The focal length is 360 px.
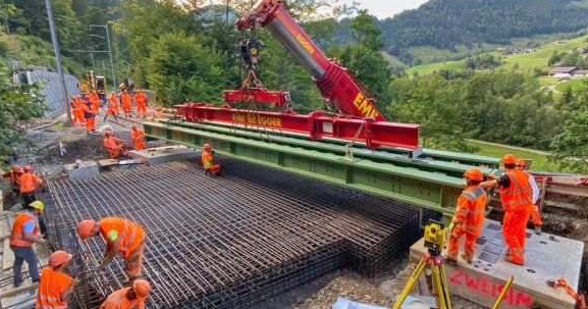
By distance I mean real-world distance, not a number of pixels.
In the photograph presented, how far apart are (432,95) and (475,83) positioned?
1230 inches

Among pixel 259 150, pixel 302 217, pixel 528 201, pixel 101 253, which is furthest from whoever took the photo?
pixel 259 150

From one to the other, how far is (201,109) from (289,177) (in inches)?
146

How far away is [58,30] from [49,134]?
3935 centimetres

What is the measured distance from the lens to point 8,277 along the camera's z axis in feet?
18.4

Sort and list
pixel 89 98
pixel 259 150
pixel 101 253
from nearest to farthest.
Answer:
pixel 101 253 < pixel 259 150 < pixel 89 98

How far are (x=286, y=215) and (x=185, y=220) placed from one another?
1.85 meters

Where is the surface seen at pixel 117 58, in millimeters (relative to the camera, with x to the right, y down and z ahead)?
(-28394, -15458, 60518)

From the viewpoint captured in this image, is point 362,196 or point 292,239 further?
point 362,196

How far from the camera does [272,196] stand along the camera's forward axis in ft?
25.4

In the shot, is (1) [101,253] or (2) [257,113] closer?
(1) [101,253]

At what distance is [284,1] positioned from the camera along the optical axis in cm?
2553

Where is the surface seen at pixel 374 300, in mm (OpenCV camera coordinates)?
(946, 1706, 4170)

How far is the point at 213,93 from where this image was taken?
22.1 meters

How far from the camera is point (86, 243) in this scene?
5804mm

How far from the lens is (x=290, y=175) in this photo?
918 centimetres

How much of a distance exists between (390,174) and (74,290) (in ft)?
15.4

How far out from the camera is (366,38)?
3166 centimetres

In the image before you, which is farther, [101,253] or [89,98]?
[89,98]

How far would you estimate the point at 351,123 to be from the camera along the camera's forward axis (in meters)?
6.69

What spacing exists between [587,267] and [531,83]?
82.4 metres

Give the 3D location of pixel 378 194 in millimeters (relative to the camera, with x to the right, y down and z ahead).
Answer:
(1406, 659, 5929)

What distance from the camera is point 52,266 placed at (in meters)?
3.70
